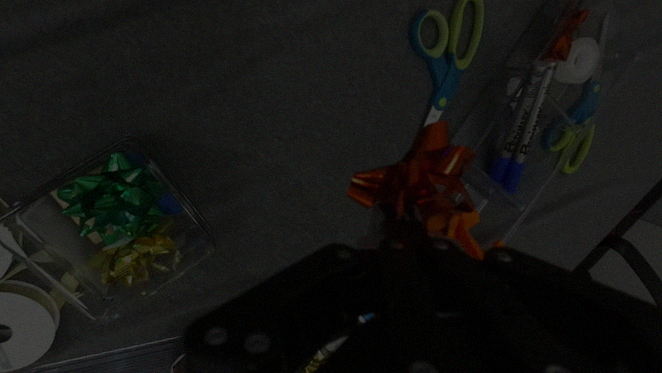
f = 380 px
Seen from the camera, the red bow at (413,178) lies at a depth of 0.158 m.
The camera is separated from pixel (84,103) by 0.313 m.
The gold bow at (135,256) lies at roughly 0.280 m from the camera.
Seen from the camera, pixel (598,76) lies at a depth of 0.499 m.
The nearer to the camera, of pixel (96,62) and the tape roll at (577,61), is pixel (96,62).
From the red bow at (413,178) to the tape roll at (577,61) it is 0.427 m.
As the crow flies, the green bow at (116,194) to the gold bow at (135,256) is 0.048 m.
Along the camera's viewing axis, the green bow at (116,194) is 0.273 m out.
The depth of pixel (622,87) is 0.530 m.
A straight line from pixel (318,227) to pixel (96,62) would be 0.262 m long.
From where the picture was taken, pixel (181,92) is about 0.336 m away.
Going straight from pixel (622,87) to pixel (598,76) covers 0.064 m.
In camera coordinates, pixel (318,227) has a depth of 0.435 m.
